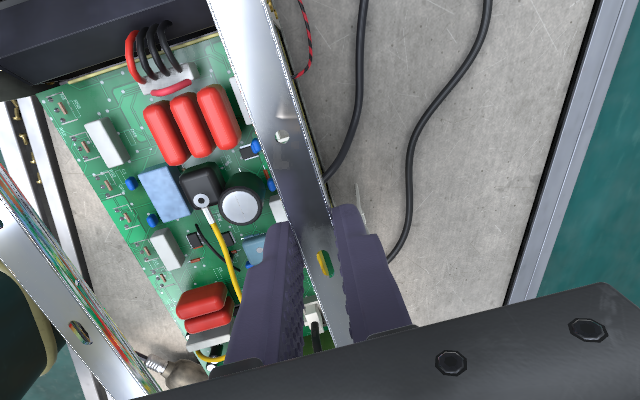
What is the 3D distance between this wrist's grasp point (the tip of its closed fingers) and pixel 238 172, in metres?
0.071

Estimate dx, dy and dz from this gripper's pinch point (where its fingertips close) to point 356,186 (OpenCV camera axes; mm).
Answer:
(38, -28, 199)

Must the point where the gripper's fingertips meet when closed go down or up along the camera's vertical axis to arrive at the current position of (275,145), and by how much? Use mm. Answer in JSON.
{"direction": "up", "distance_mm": 34}

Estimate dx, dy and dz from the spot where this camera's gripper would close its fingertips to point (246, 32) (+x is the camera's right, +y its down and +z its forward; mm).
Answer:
(-22, -68, -39)

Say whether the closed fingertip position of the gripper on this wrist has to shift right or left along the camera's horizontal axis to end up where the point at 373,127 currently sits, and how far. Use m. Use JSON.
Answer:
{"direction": "right", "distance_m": 0.058}

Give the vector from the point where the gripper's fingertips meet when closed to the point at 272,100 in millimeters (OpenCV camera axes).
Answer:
(-15, -49, -30)

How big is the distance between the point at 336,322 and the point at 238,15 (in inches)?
5.18

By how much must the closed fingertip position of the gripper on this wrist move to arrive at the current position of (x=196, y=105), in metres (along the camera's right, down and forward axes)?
(-0.058, -0.060, 0.017)

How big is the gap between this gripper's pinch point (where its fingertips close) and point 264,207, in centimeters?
6.6

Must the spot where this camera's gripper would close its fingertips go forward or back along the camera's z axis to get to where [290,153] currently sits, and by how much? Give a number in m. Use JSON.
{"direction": "back", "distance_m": 0.022}

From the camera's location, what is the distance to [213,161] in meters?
0.196

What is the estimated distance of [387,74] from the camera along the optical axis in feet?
1.154

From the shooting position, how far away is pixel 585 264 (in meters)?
0.473

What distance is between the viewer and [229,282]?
0.752ft

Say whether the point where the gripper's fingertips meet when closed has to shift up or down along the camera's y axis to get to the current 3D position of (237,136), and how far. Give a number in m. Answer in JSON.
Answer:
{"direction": "up", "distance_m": 0.046}

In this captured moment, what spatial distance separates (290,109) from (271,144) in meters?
0.014

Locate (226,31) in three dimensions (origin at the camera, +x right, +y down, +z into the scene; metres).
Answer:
(-0.030, -0.054, 0.113)

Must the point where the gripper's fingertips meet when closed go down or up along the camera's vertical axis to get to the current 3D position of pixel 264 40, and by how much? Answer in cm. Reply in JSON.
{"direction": "up", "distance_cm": 6.6}

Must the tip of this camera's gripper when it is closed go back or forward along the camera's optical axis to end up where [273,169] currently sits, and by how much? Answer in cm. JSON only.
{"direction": "back", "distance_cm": 1.9}

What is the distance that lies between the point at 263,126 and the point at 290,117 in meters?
0.010
